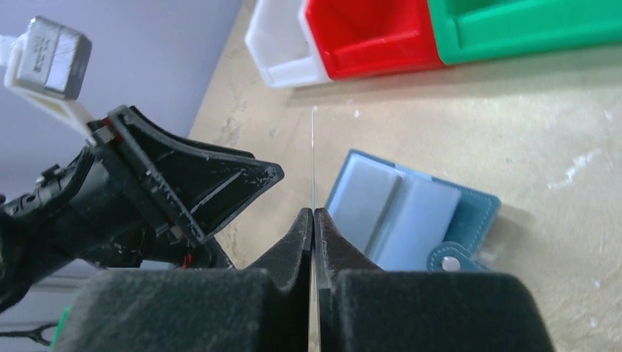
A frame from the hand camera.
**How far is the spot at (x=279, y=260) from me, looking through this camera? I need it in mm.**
84 millimeters

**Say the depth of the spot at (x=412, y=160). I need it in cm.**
25.7 centimeters

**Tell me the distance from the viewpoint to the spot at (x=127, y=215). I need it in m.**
0.217 meters

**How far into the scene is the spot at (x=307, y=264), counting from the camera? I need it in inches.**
3.3 inches

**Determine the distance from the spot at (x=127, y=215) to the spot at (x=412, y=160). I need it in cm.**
21.4 centimeters

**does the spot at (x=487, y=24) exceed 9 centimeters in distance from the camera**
yes

